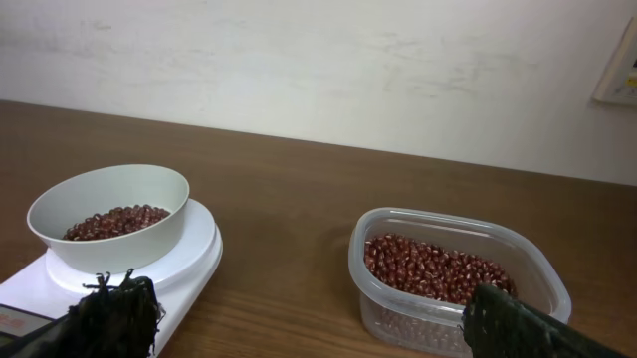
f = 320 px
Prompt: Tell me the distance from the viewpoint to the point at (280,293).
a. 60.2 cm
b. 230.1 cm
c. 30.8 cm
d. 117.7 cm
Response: c.

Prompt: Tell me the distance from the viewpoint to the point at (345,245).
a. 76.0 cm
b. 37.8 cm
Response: b.

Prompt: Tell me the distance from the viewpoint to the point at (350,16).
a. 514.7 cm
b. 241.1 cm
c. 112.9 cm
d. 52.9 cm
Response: d.

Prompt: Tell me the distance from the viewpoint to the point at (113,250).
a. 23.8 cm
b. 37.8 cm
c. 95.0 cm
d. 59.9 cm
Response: a.

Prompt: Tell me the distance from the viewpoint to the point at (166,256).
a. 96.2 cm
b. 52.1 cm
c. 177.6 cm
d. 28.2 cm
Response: d.

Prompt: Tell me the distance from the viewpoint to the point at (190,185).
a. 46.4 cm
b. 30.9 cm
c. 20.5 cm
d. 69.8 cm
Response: a.

